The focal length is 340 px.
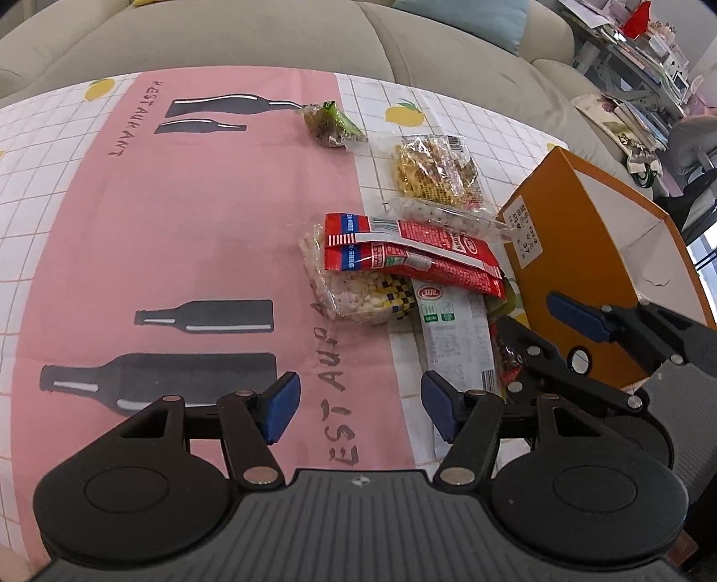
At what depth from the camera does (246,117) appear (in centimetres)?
31.4

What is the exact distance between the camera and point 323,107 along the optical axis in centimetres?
29.6

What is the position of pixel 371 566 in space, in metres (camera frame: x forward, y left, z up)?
(0.039, -0.002, -0.040)

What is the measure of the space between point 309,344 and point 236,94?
32.2 cm

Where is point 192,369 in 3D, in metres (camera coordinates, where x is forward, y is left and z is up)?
(0.193, 0.107, -0.045)

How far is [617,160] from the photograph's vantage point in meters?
0.74

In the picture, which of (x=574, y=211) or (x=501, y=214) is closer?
(x=574, y=211)

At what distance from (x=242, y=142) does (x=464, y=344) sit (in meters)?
0.28

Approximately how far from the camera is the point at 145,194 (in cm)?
23.8

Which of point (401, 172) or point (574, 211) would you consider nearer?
point (574, 211)

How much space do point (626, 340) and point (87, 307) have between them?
35.4 cm

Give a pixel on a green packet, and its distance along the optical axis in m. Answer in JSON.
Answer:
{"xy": [334, 123], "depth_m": 0.295}

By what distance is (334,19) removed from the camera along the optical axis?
1.767 ft

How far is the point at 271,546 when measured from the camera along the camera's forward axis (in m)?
0.04

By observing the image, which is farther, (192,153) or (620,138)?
(620,138)

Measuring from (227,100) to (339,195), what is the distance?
201 millimetres

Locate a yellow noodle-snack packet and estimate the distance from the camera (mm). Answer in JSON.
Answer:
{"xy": [435, 170], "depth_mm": 309}

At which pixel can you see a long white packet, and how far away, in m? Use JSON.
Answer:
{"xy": [453, 340], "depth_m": 0.229}

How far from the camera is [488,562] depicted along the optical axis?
0.122 ft

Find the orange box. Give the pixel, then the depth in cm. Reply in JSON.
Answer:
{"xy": [574, 251], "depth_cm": 23.5}

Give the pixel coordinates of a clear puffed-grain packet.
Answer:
(359, 296)

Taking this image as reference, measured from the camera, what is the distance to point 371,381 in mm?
223
